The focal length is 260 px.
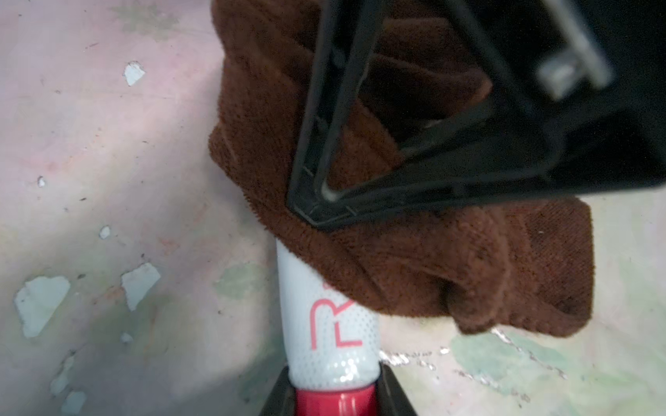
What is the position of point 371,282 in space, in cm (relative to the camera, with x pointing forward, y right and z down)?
(8.0, 1.2, 2.1)

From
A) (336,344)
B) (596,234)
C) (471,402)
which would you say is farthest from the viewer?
(596,234)

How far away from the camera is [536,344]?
0.340 ft

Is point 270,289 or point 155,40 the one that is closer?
point 270,289

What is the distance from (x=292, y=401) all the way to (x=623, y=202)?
6.55 inches

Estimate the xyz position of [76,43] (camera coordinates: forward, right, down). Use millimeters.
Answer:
(130, -123, -74)

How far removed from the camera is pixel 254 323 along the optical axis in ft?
0.323

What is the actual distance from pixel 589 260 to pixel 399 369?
0.276 feet

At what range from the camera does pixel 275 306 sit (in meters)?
0.100

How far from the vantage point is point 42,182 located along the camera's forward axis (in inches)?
4.37

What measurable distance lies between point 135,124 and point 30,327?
0.268 ft

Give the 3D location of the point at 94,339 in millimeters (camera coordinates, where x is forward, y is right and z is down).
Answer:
(95, -86, 44)

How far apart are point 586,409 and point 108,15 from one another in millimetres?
269

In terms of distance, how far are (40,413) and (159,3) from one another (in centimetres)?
17.1

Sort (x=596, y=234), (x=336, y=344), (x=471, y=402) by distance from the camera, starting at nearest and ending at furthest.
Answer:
1. (x=336, y=344)
2. (x=471, y=402)
3. (x=596, y=234)

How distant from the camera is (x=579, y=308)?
0.313 feet

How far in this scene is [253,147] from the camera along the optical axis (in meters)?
0.077

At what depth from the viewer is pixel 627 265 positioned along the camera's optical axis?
11.5cm

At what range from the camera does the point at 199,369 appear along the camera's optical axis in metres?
0.094

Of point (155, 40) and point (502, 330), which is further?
point (155, 40)

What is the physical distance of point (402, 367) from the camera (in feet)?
0.320

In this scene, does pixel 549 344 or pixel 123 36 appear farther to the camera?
pixel 123 36
